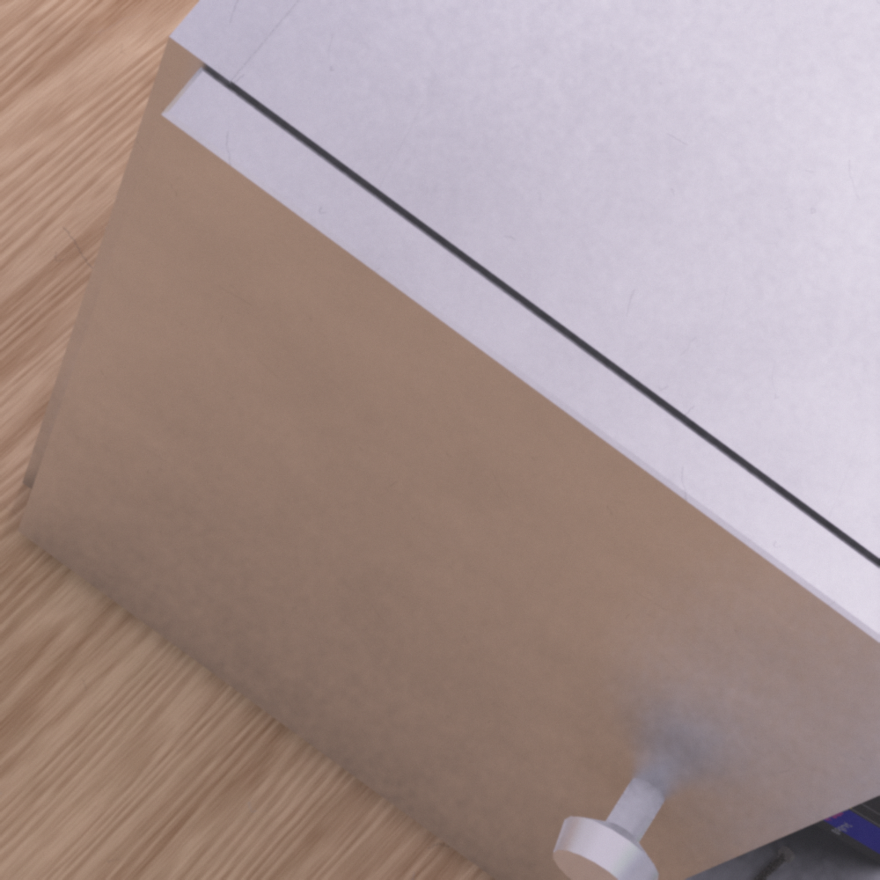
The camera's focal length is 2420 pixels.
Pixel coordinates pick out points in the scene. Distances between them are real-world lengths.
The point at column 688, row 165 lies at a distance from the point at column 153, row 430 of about 177 mm.
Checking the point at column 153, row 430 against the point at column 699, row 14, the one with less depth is the point at column 699, row 14.
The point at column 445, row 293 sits 487 mm from the camera.
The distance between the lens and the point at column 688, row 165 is 511 mm.
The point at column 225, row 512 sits 640 mm from the camera.
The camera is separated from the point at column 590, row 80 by 512 mm.
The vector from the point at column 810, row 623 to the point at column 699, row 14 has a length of 134 mm.
